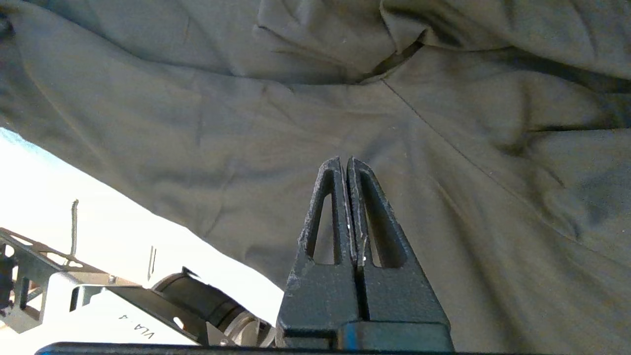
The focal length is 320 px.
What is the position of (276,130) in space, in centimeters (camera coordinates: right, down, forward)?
(-2.5, -3.0, 19.6)

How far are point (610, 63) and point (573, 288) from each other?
0.348ft

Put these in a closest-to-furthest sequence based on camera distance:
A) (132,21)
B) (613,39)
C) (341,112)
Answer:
1. (613,39)
2. (341,112)
3. (132,21)

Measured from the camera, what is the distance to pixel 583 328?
15.8cm

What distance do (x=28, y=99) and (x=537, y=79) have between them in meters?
0.439

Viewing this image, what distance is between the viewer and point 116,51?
248mm

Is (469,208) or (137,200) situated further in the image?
(137,200)

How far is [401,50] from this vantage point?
0.523ft

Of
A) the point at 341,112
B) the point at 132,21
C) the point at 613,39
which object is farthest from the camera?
the point at 132,21

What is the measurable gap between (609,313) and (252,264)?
0.646 ft

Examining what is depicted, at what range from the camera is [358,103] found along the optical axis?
175mm

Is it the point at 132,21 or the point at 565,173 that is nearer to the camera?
the point at 565,173

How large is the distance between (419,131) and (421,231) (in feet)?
0.173

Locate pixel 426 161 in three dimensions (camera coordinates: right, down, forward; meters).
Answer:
(0.057, -0.009, 0.165)

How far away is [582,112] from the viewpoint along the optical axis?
0.488 ft

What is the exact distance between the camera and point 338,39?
0.533 feet

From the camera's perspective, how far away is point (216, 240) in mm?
228

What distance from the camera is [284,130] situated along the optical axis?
0.194 metres

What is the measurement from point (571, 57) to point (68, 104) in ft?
1.240

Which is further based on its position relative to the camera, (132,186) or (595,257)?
(132,186)

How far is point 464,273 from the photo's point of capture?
162 mm

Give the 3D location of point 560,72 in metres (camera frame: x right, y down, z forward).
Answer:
(0.115, -0.050, 0.148)

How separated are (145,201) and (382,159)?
197 mm
